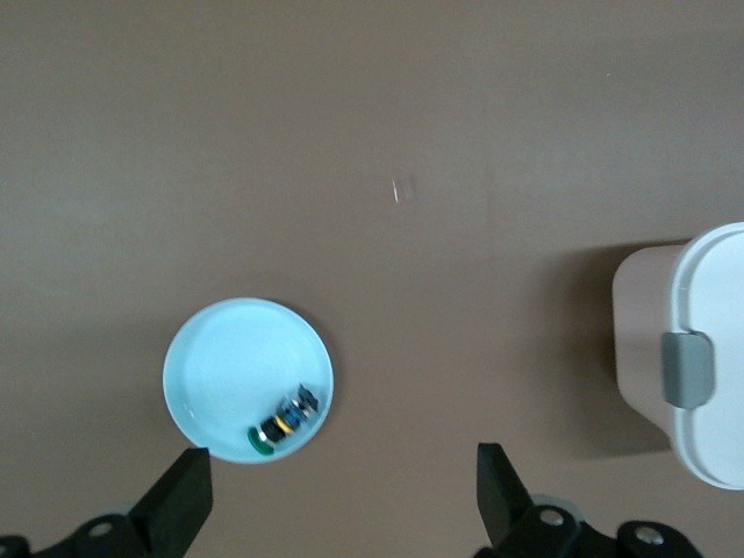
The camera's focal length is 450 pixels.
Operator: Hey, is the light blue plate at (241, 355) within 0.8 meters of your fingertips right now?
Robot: yep
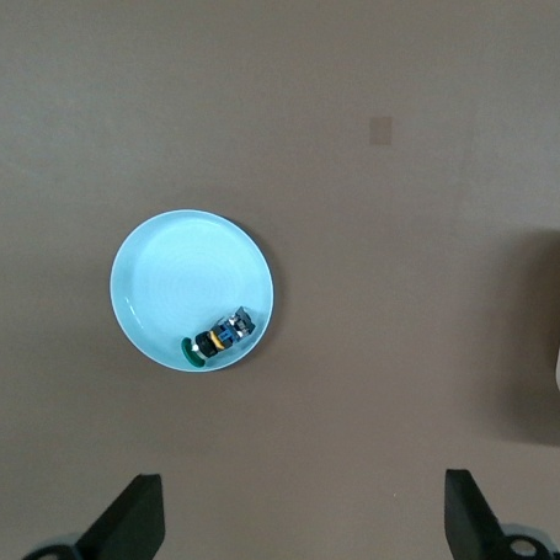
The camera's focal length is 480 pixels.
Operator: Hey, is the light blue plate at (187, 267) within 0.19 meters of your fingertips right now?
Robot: nope
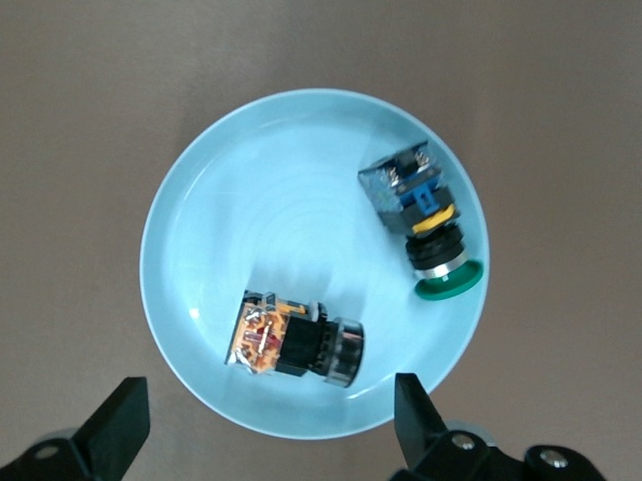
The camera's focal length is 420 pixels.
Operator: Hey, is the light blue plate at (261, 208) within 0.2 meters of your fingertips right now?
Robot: yep
